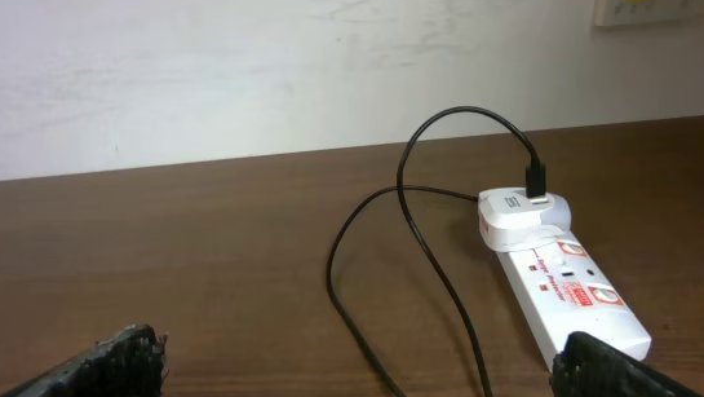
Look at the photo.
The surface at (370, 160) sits 57cm from the camera.
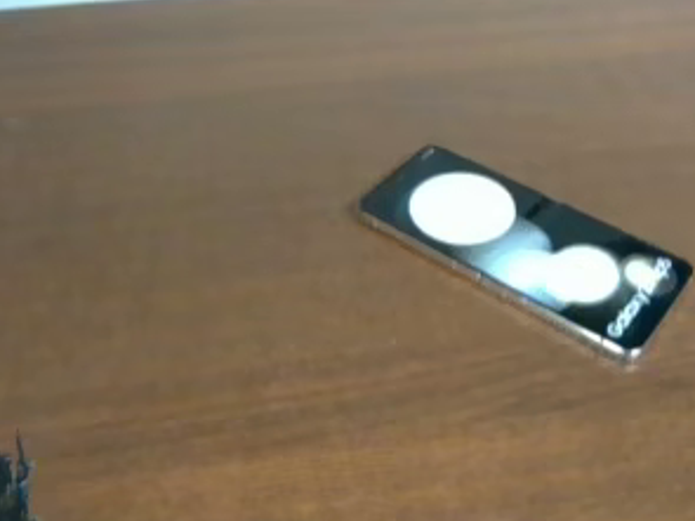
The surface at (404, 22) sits 56cm from the camera.
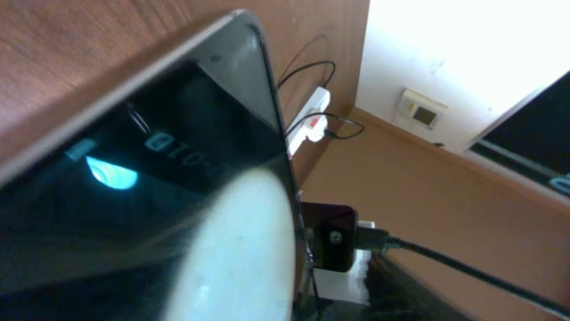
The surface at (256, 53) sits 36cm from the camera.
